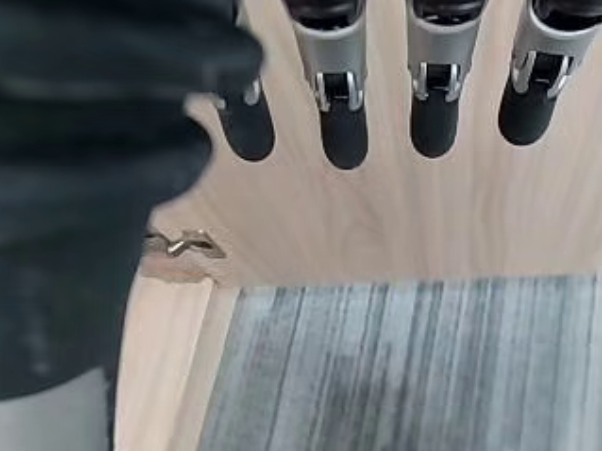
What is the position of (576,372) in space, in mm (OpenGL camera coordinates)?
(291, -155, -610)

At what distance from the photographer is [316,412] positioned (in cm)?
64.7

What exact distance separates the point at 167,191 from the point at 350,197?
0.43 metres

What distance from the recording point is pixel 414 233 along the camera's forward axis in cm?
55.1

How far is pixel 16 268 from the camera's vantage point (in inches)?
2.20

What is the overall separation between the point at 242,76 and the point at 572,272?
0.64m

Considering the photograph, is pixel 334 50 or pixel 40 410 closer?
pixel 40 410

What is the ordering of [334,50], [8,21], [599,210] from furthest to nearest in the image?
[599,210]
[334,50]
[8,21]

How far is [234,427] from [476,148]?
42.0 cm

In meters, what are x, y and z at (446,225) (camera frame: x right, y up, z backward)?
(0.130, 0.000, -0.534)

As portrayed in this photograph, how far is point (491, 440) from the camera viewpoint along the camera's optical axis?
0.60m

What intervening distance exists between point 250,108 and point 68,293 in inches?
4.38

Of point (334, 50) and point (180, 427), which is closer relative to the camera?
point (334, 50)

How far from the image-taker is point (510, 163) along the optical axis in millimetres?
432

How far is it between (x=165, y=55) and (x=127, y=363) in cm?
62.2

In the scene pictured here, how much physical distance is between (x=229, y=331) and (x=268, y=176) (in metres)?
0.29

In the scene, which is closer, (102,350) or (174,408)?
(102,350)

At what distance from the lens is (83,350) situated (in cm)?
6.6

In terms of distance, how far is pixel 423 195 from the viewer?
0.48 metres

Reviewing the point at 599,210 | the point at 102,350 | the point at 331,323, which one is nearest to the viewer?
the point at 102,350

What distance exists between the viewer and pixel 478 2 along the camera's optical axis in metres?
0.12

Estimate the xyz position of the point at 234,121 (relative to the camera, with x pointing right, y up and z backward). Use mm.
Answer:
(-18, 28, -170)

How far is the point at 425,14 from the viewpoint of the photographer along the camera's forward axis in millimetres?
125
